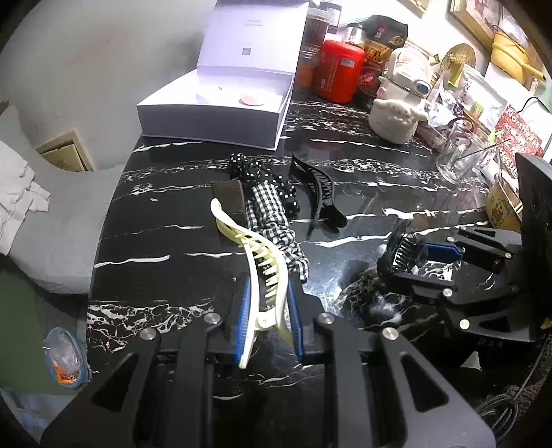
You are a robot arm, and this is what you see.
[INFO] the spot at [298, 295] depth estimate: 10 cm
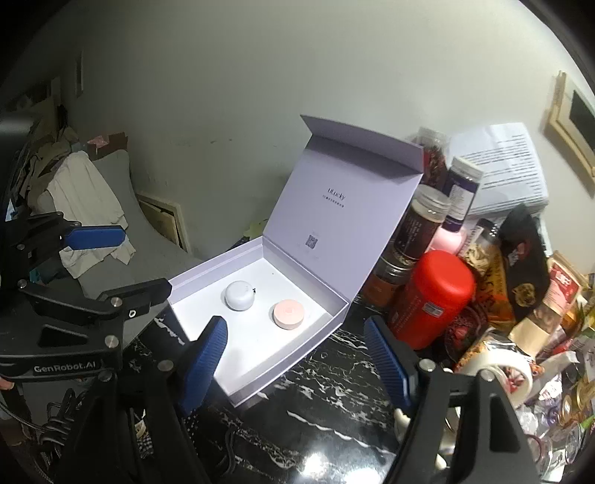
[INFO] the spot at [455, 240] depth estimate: 32 cm
